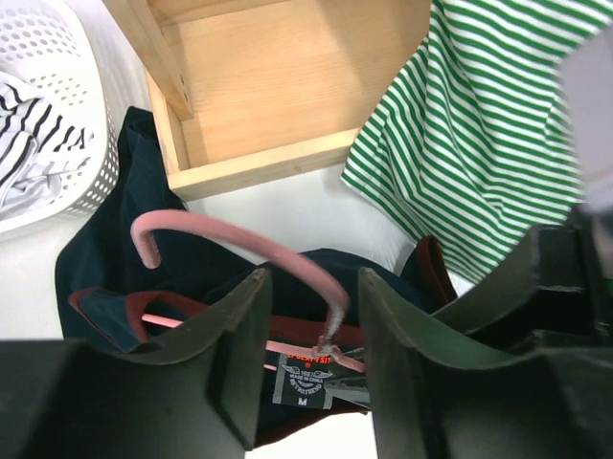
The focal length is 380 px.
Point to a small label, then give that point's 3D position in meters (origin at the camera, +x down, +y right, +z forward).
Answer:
[303,379], at (0.114, -0.006, 0.286)

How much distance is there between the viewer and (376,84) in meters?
0.440

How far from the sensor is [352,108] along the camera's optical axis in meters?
0.434

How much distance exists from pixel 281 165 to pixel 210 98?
13.3 cm

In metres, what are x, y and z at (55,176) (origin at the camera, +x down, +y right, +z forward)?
(-0.058, -0.279, 0.402)

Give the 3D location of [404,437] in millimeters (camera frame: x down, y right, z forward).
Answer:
(45, 20, 80)

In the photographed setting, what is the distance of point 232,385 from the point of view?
0.090 meters

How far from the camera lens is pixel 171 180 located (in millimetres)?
363

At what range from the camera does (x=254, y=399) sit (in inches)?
4.66

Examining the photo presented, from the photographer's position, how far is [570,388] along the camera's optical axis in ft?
0.108

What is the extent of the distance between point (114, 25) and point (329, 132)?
296 mm

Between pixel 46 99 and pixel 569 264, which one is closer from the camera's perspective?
pixel 569 264

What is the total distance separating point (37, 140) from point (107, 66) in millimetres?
117

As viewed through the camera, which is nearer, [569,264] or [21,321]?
[569,264]

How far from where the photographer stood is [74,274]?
375mm

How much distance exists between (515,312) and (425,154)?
270 mm

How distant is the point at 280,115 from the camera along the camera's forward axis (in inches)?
16.93

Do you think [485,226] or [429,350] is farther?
[485,226]
